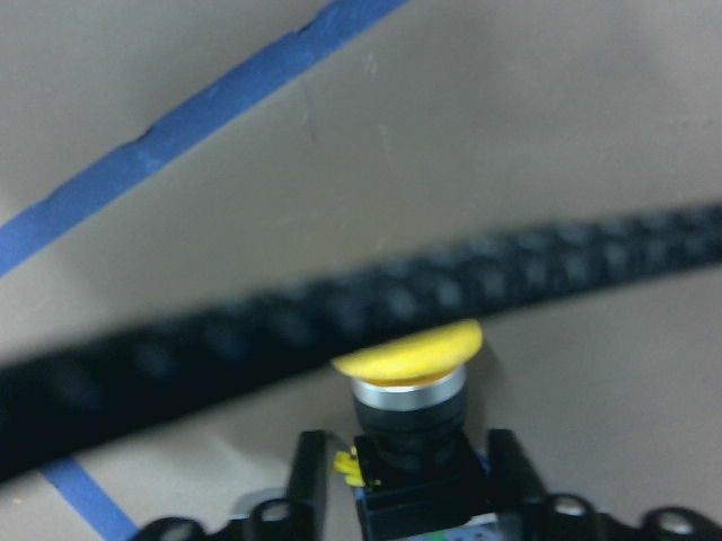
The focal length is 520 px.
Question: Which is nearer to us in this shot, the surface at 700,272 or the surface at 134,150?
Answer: The surface at 134,150

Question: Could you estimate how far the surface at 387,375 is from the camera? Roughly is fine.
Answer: 12 cm

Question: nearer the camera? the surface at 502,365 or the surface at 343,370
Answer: The surface at 343,370

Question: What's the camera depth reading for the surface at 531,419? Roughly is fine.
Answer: 16 cm

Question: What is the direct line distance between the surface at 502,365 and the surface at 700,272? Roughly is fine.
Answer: 7 cm

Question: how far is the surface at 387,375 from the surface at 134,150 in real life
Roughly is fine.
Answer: 8 cm

